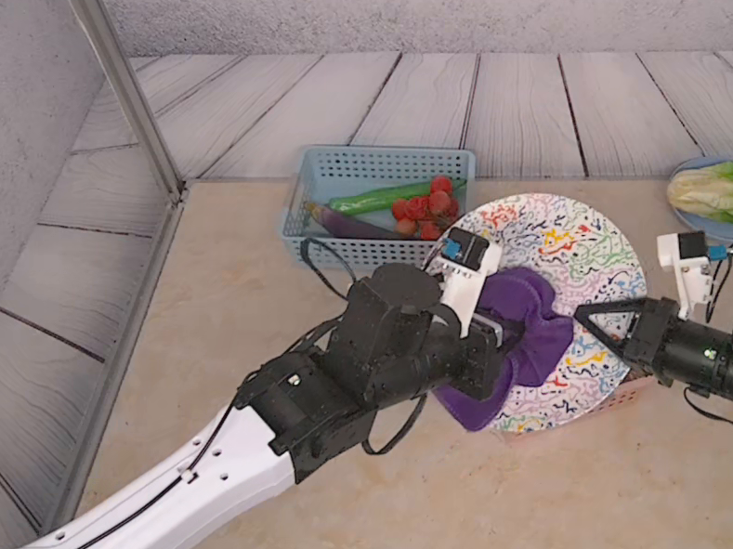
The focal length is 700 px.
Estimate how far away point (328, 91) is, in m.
1.121
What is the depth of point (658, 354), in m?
0.625
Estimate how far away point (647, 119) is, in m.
1.173
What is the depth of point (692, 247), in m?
0.676
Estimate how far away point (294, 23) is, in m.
1.044
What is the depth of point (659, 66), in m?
1.102
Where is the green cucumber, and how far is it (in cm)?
(438, 187), 116.9 cm
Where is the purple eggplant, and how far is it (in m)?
(339, 221), 1.161 m
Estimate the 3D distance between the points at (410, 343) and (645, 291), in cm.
26.6
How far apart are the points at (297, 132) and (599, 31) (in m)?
0.524
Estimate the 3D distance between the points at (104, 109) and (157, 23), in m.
0.158
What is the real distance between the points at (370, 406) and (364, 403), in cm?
0.5
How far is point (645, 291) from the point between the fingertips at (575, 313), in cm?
7.2
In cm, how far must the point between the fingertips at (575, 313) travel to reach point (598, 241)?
8.1
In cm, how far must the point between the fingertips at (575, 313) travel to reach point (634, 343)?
9.3
